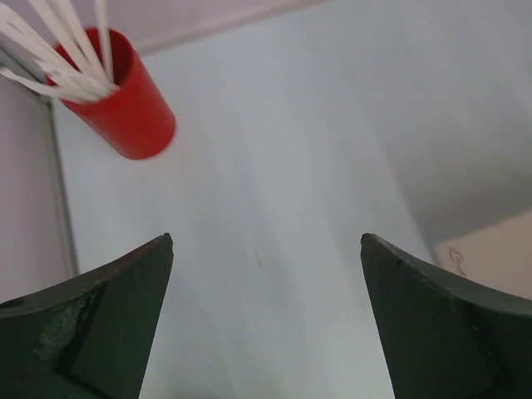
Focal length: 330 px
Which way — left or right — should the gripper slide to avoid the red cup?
right
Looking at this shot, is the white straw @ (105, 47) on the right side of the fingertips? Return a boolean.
false
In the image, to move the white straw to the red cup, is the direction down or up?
down
